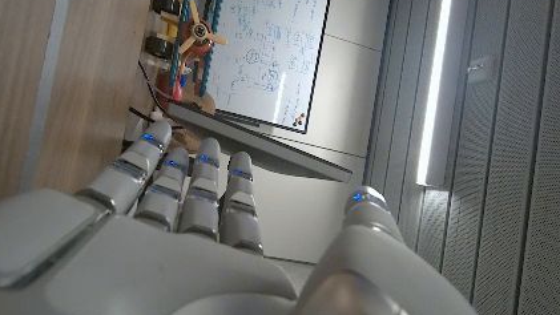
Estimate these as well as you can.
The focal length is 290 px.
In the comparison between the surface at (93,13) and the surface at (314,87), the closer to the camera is the surface at (93,13).
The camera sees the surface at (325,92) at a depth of 2.43m.
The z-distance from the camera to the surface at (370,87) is 2.53m.
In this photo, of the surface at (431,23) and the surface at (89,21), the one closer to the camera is the surface at (89,21).
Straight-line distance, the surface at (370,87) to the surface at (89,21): 2.48m.
